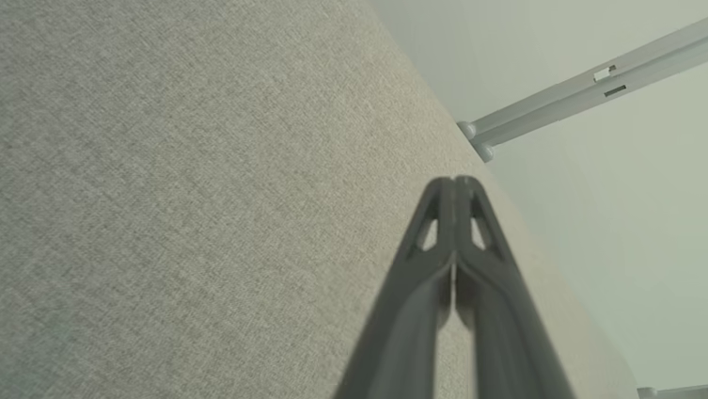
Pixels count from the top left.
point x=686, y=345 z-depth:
0.938 m
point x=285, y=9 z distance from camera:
0.305 m
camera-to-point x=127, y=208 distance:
0.194 m
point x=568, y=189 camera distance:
0.786 m
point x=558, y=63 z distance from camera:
0.644 m
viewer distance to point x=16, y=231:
0.168 m
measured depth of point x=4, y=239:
0.165 m
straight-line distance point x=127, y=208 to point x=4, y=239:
0.039 m
